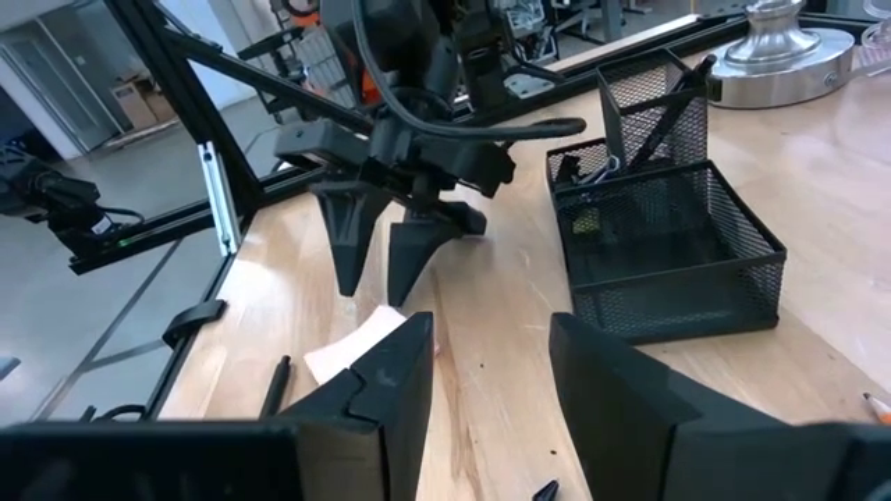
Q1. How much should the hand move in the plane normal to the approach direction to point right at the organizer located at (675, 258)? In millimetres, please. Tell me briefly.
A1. Shift 142 millimetres right and 54 millimetres down.

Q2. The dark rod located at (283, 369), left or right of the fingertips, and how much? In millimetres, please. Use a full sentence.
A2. Compared with the fingertips, the dark rod located at (283, 369) sits off to the side by 132 millimetres left.

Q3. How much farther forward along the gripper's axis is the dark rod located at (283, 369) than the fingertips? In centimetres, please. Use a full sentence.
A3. In the gripper's forward direction, the gap from the tips to the dark rod located at (283, 369) measures 18.2 centimetres.

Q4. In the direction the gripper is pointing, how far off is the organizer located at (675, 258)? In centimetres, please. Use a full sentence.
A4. Moving straight along its axis, the tool tip reaches the level of the organizer located at (675, 258) after 18.6 centimetres.

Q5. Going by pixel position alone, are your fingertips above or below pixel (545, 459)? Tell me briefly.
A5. The fingertips appear above pixel (545, 459) in the shot.

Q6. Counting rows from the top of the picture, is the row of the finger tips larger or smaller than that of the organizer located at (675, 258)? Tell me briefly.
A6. The row number is larger for the finger tips.

